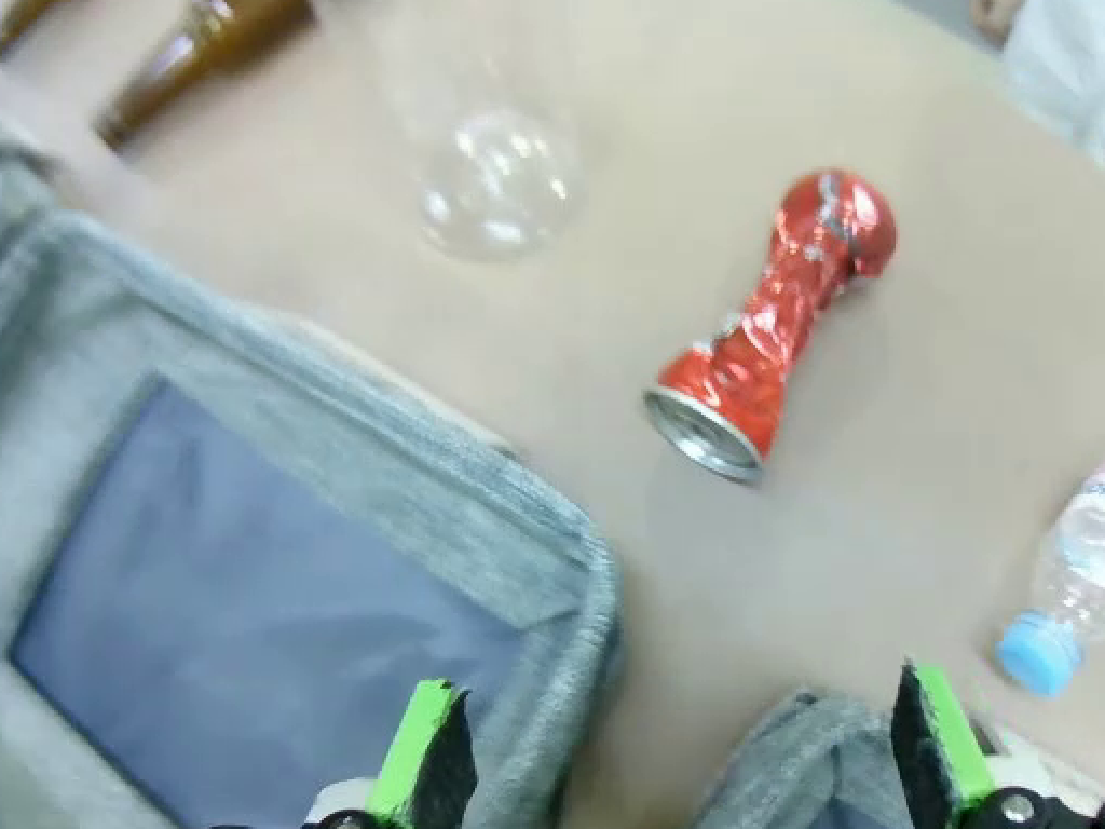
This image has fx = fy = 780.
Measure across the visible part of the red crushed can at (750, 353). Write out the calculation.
Real size ~ 13.0 cm
Edges: (690, 455), (856, 178)
Size in the image = sqrt((856 - 690)**2 + (455 - 178)**2) = 323 px
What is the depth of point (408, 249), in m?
0.335
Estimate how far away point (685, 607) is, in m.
0.306
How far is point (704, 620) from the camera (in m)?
0.305
